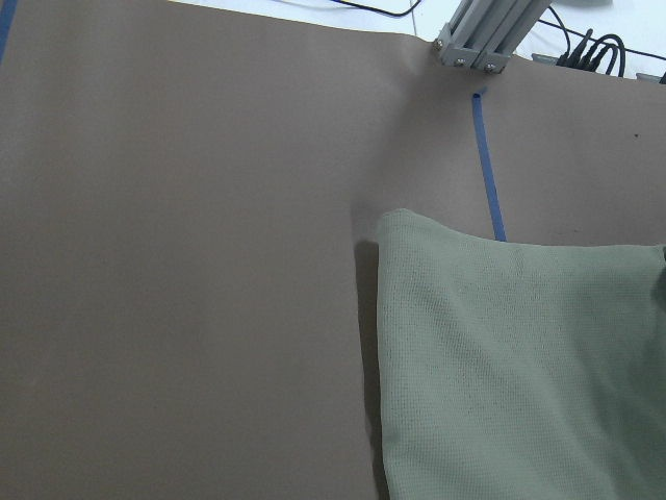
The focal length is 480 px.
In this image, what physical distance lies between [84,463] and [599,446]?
0.34 metres

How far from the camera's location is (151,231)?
0.33m

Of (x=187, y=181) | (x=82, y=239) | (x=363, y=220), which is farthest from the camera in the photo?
(x=363, y=220)

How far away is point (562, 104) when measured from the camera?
1.599 ft

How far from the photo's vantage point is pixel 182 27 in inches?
15.96

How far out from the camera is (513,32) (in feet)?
1.43

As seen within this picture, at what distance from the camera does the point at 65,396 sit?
282 mm

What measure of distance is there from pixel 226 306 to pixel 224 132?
14.0 cm

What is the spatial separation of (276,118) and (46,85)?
0.17 m

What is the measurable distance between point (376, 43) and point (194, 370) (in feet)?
1.09

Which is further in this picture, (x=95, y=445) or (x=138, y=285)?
(x=138, y=285)

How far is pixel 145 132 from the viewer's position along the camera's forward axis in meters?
0.36

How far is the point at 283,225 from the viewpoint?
0.36m

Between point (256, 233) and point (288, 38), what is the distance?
0.19m

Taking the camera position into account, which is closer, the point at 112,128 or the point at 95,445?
the point at 95,445

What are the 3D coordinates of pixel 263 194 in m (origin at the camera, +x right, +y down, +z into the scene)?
(-0.053, -0.044, 0.365)

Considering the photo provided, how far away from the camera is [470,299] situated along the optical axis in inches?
14.71

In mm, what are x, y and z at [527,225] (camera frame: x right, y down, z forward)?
(167, -24, 417)

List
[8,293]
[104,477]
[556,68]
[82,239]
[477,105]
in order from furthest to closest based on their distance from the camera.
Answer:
1. [556,68]
2. [477,105]
3. [82,239]
4. [8,293]
5. [104,477]

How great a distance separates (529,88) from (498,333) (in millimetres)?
264

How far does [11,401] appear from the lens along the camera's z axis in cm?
27.5

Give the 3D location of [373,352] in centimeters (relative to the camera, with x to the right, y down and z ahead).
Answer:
(2.8, 7.0, 34.0)

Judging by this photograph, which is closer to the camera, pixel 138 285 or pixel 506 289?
pixel 138 285
